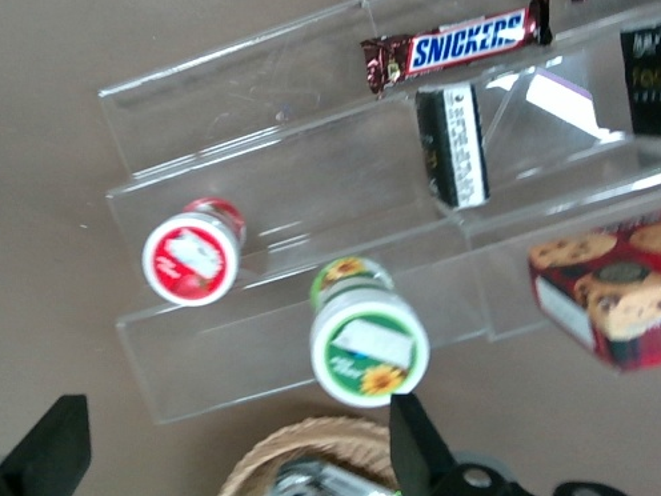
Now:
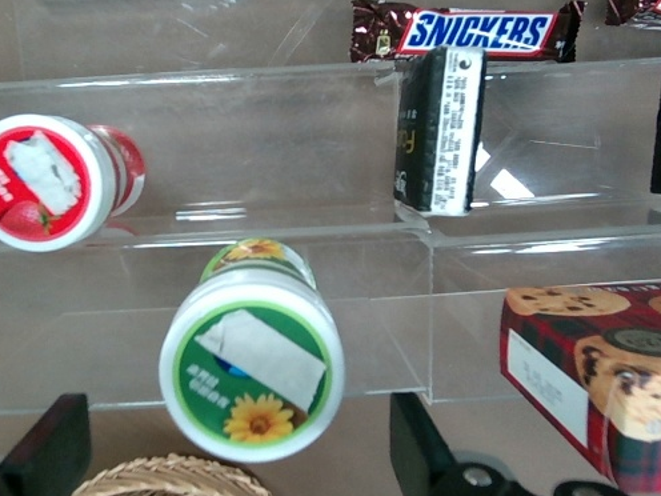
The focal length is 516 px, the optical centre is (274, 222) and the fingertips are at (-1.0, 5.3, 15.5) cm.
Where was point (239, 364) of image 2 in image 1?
[360, 351]
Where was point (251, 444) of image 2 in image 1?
[379, 395]
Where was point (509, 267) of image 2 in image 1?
[530, 226]
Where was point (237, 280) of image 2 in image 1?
[346, 303]
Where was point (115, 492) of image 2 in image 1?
[275, 454]
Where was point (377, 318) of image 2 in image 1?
[441, 289]
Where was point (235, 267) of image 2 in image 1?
[339, 291]
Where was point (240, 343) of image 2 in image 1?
[358, 339]
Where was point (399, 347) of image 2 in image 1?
[461, 305]
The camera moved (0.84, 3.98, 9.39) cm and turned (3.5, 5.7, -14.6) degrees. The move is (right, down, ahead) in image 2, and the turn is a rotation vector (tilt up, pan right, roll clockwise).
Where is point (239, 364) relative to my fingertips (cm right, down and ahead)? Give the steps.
Match in image 1: (360, 351)
Lens distortion: small
With the camera's turn undone = (360, 351) rotated by (-3.5, -5.7, 14.6) degrees = (270, 395)
Disparity in x = 270 - 239 = 31 px
Pixels from centre = 270 - 274 = -4 px
Depth = (focal length · move right - pixels from centre · move ahead) / disparity = (516 · 0.84 - (-4) · 9.39) / 31 = (433.44 - (-37.56)) / 31 = 471 / 31 = 15.2 cm
Right of the camera = (x - centre x) · depth / focal length = (239 - 274) · 15.2 / 516 = -1.0 cm
Down from the camera = (y - centre y) · depth / focal length = (364 - 222) · 15.2 / 516 = 4.2 cm
Offset = (right, down, depth) - fingertips = (-1.0, 4.2, 15.2) - (-1.0, 5.3, 15.5) = (0.0, -1.1, -0.3) cm
Would the fingertips close on that exact spot? maybe
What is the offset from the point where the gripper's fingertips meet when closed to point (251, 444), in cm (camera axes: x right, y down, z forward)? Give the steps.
Match in image 1: (379, 395)
Lens distortion: small
With the camera's turn undone = (379, 395) rotated by (-3.5, -5.7, 14.6) degrees = (278, 443)
Disparity in x = 278 - 251 = 27 px
Pixels from centre = 278 - 274 = 4 px
Depth = (focal length · move right - pixels from centre · move ahead) / disparity = (516 · 0.84 - 4 · 9.39) / 27 = (433.44 - 37.56) / 27 = 395.88 / 27 = 14.7 cm
Right of the camera = (x - centre x) · depth / focal length = (251 - 274) · 14.7 / 516 = -0.7 cm
Down from the camera = (y - centre y) · depth / focal length = (444 - 222) · 14.7 / 516 = 6.3 cm
Offset = (right, down, depth) - fingertips = (-0.7, 6.3, 14.7) - (-1.0, 5.3, 15.5) = (0.3, 1.0, -0.8) cm
Would the fingertips close on that exact spot? yes
